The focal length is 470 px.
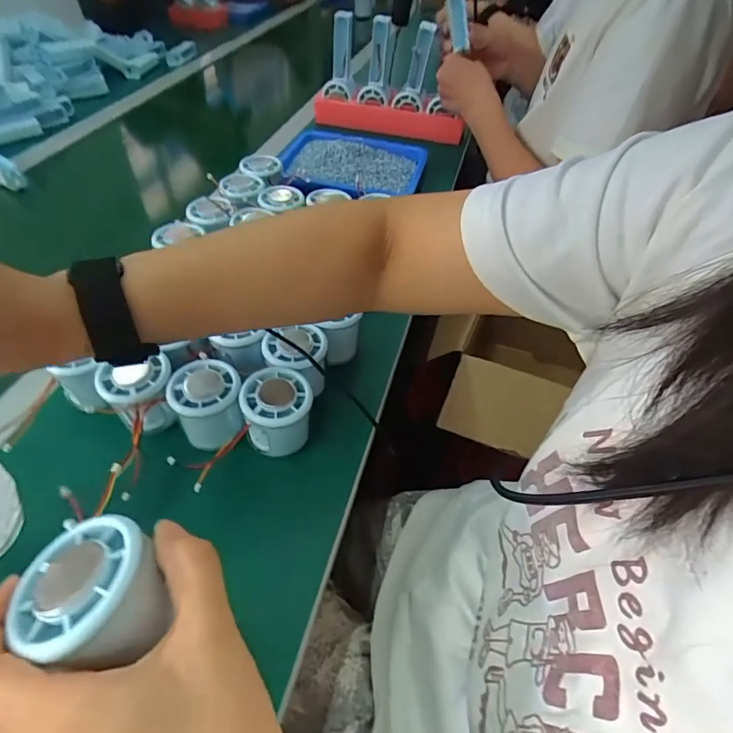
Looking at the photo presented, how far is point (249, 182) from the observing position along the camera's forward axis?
0.611 m

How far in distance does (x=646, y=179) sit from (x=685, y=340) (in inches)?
3.22

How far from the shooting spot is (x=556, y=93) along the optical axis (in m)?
0.612

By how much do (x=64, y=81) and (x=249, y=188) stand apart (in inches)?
25.86

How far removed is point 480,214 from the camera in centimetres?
26.9

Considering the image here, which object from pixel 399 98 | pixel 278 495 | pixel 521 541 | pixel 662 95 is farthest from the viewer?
pixel 399 98

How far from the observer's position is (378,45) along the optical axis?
2.660ft

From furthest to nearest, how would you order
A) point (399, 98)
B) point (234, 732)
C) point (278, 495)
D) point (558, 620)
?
point (399, 98)
point (278, 495)
point (558, 620)
point (234, 732)

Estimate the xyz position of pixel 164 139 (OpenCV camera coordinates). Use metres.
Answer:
(-0.692, -0.777, 1.618)

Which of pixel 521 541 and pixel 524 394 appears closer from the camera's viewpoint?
pixel 521 541

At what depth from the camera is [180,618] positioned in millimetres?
187

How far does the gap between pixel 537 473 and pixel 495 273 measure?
4.80 inches

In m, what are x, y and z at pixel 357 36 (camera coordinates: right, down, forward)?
(-0.028, -1.037, 1.485)

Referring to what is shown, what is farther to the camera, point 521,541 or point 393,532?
point 393,532

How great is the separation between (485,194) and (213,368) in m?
0.251

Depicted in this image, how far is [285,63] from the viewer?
1515 mm

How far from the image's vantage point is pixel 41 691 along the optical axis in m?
0.162

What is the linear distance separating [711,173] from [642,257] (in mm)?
41

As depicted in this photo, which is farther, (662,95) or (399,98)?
(399,98)

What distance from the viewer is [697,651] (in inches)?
6.69

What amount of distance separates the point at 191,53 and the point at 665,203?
4.712 ft

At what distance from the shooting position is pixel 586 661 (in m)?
0.225

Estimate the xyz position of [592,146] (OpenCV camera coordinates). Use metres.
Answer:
(0.259, -0.253, 0.543)
